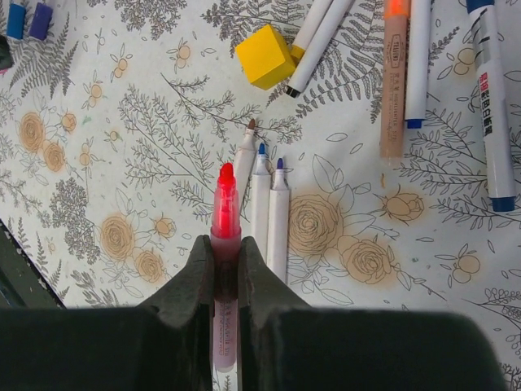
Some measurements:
- Let's figure out how wide the yellow cube is. In cm, please. Round it. Use a full sentence.
- The yellow cube is approximately 3 centimetres in width.
- Which is closer to the camera if you compare the pink pen and the yellow cube? Use a full sentence.
- Comparing the pink pen and the yellow cube, the smaller distance from the camera belongs to the pink pen.
